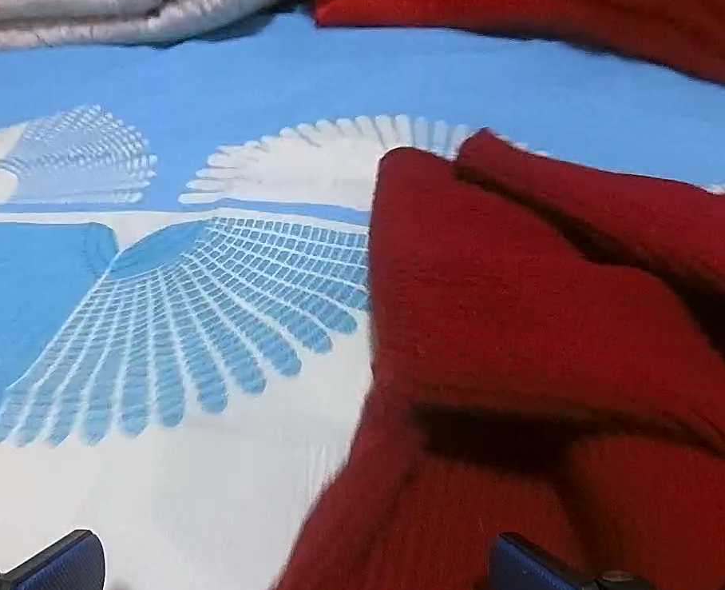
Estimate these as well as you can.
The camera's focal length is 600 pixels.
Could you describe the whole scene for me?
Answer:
A blue and white sheet with fan-like patterns is spread out beneath me, and a dark red knitted item lies rumpled on its right side. Along the far edge there are a whitish fabric on the left and a red one on the right. The two tips of my gripper show at the bottom of the view.
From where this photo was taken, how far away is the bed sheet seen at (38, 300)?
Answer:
28 centimetres.
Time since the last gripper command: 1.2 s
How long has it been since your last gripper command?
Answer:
1.2 seconds
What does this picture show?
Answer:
It shows a dark red knitted item lying on a blue and white patterned sheet, seen from above my gripper.
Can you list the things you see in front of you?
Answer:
I see a dark red ribbed garment or cloth, a blue and white patterned sheet, a bright red fabric, a whitish fabric and the tips of my gripper.
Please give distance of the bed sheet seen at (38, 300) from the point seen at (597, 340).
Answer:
26 centimetres.
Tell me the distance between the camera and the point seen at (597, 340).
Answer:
21 centimetres.
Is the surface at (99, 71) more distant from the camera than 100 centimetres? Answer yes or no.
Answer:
No.
